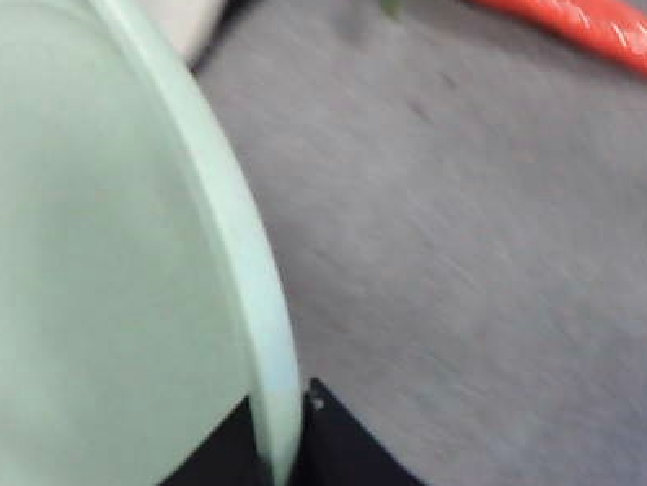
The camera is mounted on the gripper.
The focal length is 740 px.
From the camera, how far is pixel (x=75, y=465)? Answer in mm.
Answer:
About 182 mm.
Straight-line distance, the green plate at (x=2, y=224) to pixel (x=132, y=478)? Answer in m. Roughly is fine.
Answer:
Looks like 0.07 m.
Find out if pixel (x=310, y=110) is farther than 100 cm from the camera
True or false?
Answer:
False
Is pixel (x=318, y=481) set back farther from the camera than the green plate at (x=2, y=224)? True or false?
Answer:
False
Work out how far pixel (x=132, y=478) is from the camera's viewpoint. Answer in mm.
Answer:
I'd estimate 167 mm.
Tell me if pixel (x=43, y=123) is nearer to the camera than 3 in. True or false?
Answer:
False
